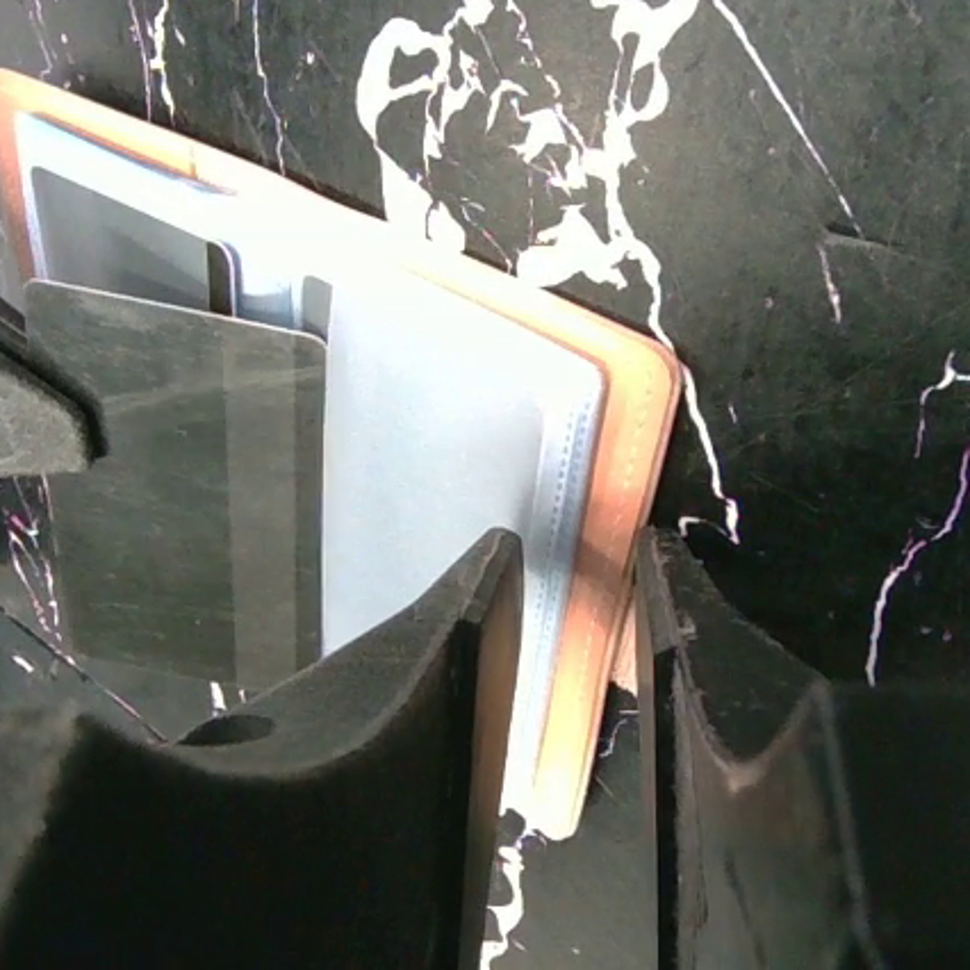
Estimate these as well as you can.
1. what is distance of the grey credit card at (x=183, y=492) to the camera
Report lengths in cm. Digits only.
18.6
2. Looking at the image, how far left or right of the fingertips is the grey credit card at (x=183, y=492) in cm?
7.5 to the left
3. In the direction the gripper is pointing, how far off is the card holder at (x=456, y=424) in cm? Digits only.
2.2
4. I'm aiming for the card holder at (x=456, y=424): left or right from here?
left
